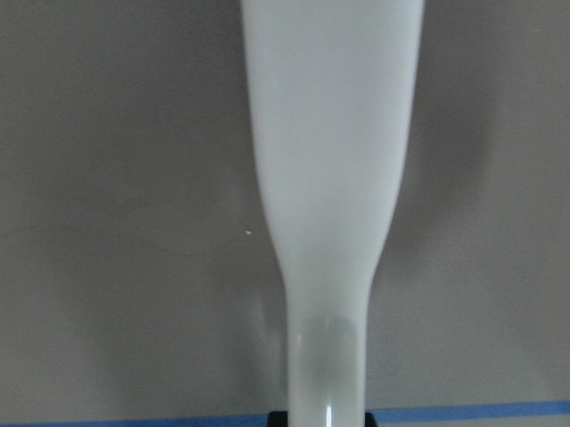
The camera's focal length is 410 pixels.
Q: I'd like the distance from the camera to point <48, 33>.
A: 13.9 cm
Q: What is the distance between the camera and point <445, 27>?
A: 14.1 cm
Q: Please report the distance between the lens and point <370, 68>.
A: 12.8 cm
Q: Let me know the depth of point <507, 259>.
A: 17.9 cm
